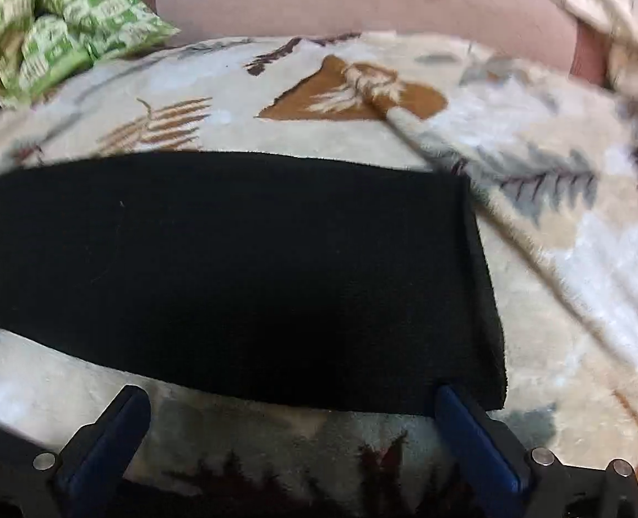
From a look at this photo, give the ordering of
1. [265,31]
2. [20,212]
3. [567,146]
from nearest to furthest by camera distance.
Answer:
[20,212]
[567,146]
[265,31]

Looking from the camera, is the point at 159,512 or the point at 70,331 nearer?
the point at 159,512

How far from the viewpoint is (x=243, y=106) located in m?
0.232

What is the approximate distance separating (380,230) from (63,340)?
148 millimetres

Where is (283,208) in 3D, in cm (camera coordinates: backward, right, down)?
(-14.6, -1.5, -2.2)

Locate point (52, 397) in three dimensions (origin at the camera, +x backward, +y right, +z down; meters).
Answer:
(-0.102, -0.112, 0.056)

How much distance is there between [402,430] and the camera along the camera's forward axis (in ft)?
0.331

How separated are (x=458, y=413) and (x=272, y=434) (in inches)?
2.38

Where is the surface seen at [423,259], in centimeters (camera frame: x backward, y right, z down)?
(-13.3, 4.2, 0.0)

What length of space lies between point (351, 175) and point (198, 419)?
0.125 metres

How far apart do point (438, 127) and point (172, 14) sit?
45.6 cm

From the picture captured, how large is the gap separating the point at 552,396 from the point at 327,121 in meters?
0.201

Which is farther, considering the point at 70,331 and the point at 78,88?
the point at 78,88

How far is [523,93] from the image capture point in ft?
0.810

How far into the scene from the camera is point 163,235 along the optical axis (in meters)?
0.139

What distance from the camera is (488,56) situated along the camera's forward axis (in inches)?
12.16

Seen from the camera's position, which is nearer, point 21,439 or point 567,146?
point 21,439

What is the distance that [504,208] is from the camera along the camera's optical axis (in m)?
0.150

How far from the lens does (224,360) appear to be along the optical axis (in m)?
0.113

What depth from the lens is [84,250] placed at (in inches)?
5.34

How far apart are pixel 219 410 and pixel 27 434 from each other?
9.3 cm

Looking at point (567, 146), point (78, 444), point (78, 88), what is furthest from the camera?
point (78, 88)

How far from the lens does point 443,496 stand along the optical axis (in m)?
0.086
